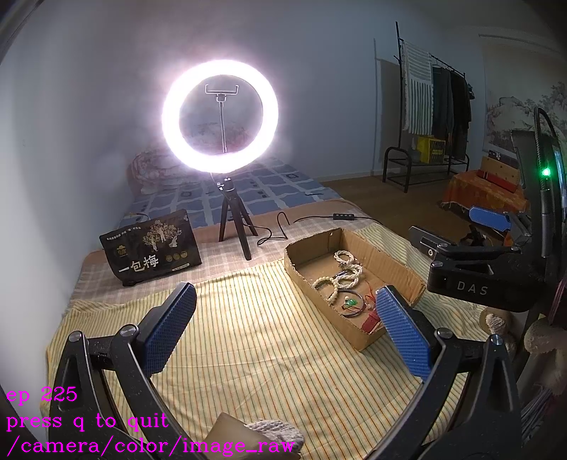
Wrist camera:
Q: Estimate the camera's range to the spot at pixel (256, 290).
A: 43.6 centimeters
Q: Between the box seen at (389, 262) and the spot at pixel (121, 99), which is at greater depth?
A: The spot at pixel (121, 99)
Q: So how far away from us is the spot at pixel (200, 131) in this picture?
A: 41.9 centimeters
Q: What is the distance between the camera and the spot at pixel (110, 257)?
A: 39.3 centimeters
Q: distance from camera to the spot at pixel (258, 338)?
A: 33.3 centimeters
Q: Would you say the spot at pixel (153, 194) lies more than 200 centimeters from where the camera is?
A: No
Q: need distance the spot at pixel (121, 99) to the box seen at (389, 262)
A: 149.7 centimeters
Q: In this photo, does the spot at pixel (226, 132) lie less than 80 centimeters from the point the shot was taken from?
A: Yes
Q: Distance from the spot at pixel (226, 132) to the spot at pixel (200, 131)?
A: 6.1 centimeters
